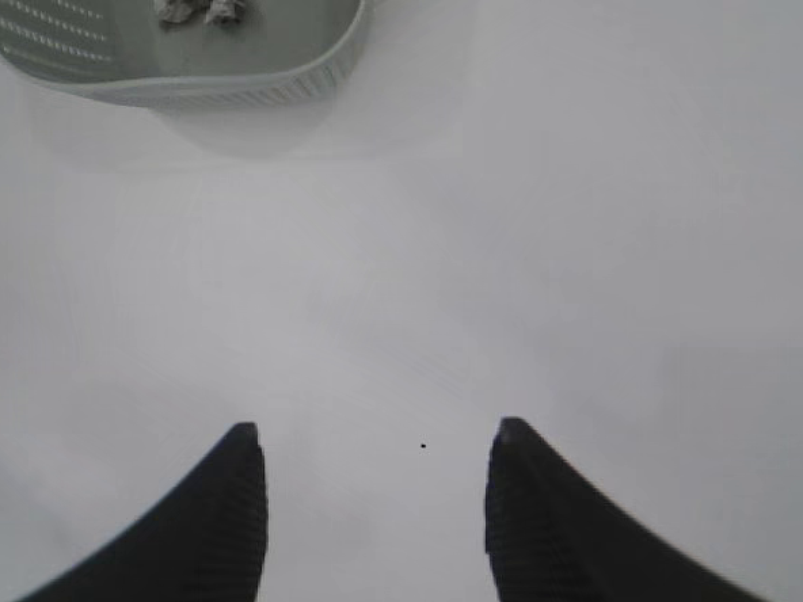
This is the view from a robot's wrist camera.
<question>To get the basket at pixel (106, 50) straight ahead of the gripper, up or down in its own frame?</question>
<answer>Up</answer>
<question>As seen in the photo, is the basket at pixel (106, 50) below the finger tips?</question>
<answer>No</answer>
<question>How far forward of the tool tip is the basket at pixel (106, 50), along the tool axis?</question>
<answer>9.6 inches</answer>
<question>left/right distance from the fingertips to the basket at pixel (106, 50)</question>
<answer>Left 4.8 inches</answer>
